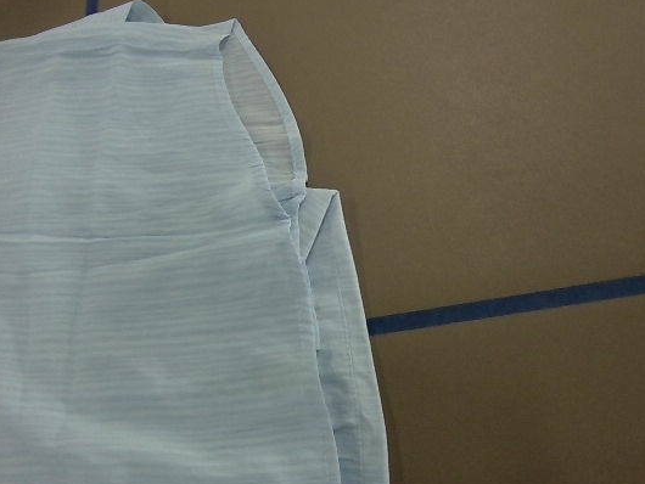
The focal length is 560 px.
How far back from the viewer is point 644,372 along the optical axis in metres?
0.282

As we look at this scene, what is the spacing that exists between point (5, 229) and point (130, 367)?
0.143 m

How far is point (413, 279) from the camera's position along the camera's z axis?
1.049ft

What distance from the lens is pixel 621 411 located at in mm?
278

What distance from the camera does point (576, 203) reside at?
12.50 inches

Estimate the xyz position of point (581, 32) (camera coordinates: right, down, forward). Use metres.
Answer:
(0.165, -0.134, 0.354)

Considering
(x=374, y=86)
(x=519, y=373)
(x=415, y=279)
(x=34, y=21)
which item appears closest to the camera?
(x=519, y=373)

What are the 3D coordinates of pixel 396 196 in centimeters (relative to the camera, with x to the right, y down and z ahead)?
(4.4, -2.8, 33.9)

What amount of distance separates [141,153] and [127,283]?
93 mm

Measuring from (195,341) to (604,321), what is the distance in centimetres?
22.3

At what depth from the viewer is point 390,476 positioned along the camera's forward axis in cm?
28.7

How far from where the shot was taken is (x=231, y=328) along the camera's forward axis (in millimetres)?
326

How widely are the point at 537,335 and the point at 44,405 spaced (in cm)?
27.9

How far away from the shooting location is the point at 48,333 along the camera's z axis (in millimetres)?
346

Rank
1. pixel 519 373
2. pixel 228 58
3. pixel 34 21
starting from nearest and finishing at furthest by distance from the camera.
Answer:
pixel 519 373 < pixel 228 58 < pixel 34 21

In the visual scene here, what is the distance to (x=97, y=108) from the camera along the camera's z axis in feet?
1.319

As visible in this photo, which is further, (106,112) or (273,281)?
(106,112)

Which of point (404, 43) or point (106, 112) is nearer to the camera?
point (404, 43)

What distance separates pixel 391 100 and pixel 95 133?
0.680 ft

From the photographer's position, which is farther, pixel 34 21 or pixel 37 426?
pixel 34 21

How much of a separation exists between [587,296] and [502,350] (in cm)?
5.5

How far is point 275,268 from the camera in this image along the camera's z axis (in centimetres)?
33.5

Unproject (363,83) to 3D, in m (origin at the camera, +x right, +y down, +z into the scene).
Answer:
(0.027, -0.106, 0.371)
